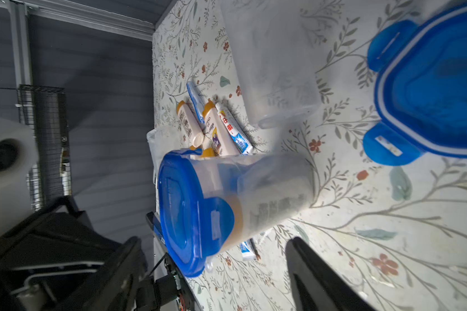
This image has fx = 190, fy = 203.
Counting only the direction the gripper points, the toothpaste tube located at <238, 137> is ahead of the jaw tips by 7.9 inches.
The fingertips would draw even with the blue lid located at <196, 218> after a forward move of 1.0 inches.
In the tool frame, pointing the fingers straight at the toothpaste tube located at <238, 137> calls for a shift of 1.2 inches right and 1.5 inches down.
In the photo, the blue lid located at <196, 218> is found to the left of the gripper.
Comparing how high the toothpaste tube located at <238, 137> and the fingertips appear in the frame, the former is higher.
